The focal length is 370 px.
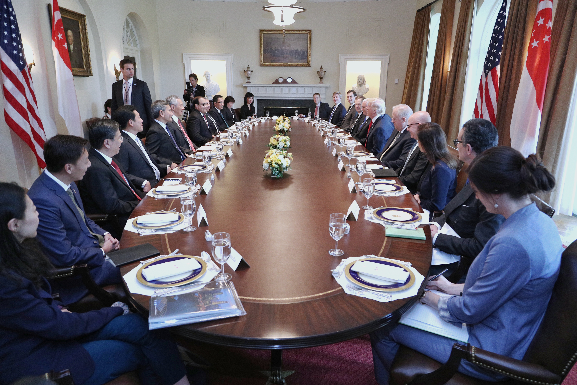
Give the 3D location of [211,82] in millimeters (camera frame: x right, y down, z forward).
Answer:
(-2109, -2993, 10117)

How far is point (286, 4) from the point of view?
261 inches

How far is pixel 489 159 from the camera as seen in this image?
1.37 metres

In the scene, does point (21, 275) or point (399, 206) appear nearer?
point (21, 275)

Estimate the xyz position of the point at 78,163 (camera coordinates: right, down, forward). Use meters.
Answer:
(-1.11, -0.16, 1.96)

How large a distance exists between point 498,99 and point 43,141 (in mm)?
6207

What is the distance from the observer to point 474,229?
6.63 feet

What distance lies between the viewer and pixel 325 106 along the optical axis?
9.38m

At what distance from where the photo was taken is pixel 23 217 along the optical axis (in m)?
1.26

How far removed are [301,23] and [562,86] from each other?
747cm

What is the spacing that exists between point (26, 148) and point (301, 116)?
5.71 m

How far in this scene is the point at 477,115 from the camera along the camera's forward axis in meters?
5.80

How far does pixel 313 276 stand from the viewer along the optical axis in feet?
4.62

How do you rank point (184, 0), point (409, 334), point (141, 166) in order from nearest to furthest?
1. point (409, 334)
2. point (141, 166)
3. point (184, 0)

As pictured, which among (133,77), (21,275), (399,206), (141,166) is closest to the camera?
(21,275)

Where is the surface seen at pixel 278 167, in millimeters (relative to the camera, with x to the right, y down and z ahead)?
(-76, -189, 2814)

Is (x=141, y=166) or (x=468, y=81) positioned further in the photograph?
(x=468, y=81)

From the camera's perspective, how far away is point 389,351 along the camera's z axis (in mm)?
1440

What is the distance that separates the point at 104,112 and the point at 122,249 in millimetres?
6313

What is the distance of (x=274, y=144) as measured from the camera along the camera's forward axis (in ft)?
11.3

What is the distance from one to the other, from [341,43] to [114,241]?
9.42m

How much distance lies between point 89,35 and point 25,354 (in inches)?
271

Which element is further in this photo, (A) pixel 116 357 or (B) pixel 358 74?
(B) pixel 358 74
